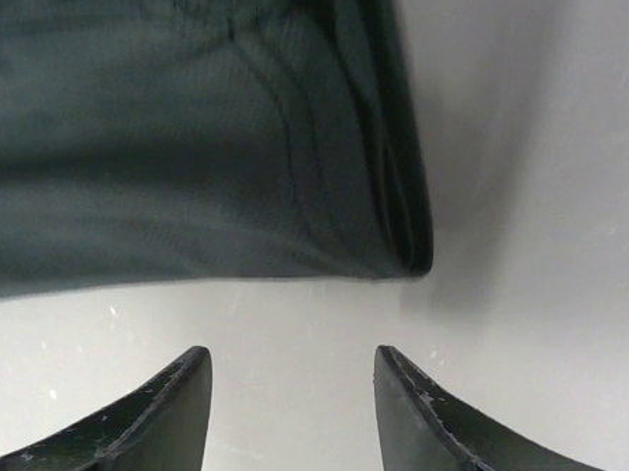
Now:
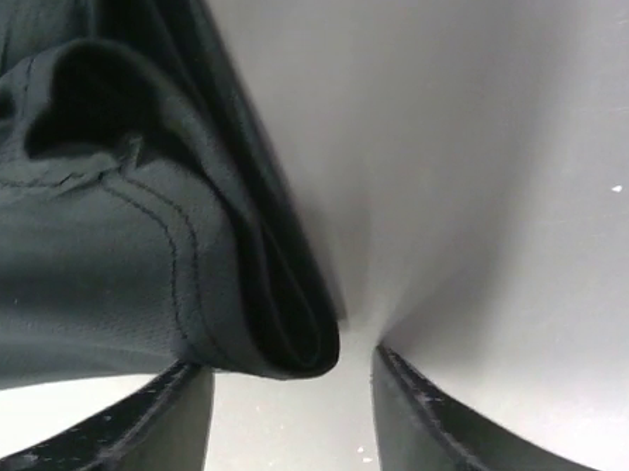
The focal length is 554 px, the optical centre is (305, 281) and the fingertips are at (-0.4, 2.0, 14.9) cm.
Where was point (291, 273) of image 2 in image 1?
[393, 173]
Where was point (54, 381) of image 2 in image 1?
[110, 287]
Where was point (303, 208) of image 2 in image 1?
[421, 96]
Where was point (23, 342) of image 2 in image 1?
[92, 236]
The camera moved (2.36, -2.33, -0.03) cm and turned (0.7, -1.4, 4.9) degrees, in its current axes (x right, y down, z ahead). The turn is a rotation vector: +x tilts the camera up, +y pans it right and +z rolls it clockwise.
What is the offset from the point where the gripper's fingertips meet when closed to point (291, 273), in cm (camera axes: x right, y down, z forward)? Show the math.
In image 1: (393, 173)
Lens distortion: small
Without the rotation = (393, 173) rotated by (-0.7, 1.4, -4.9) degrees = (397, 172)
Shift in x = 397 - 291 = 106 px
Pixels from centre = 397 - 305 = 92 px
Depth = (focal length × move right - pixels from centre × move ahead) / shift = (554 × 2.36 - 92 × (-0.03)) / 106 = (1307.44 - (-2.76)) / 106 = 1310.2 / 106 = 12.4 cm
Right of the camera = (x - centre x) × depth / focal length = (291 - 305) × 12.4 / 554 = -0.3 cm
Down from the camera = (y - centre y) × depth / focal length = (273 - 281) × 12.4 / 554 = -0.2 cm
From the fingertips = (right, down, depth) - fingertips = (-0.3, -0.2, 12.4) - (-0.4, 2.0, 14.9) = (0.1, -2.2, -2.5) cm
Would the fingertips close on that exact spot? no
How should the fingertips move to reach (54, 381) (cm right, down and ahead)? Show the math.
In image 1: (110, 287)
Lens distortion: small
Without the rotation = (110, 287) rotated by (-0.7, 1.4, -4.9) degrees = (126, 310)
Shift in x = 126 - 54 = 72 px
Pixels from centre = 126 - 305 = -179 px
Depth = (focal length × move right - pixels from centre × move ahead) / shift = (554 × 2.36 - (-179) × (-0.03)) / 72 = (1307.44 - 5.37) / 72 = 1302.07 / 72 = 18.1 cm
Right of the camera = (x - centre x) × depth / focal length = (54 - 305) × 18.1 / 554 = -8.2 cm
Down from the camera = (y - centre y) × depth / focal length = (381 - 281) × 18.1 / 554 = 3.3 cm
From the fingertips = (right, down, depth) - fingertips = (-8.2, 3.3, 18.1) - (-0.4, 2.0, 14.9) = (-7.8, 1.3, 3.2) cm
Would the fingertips close on that exact spot? no
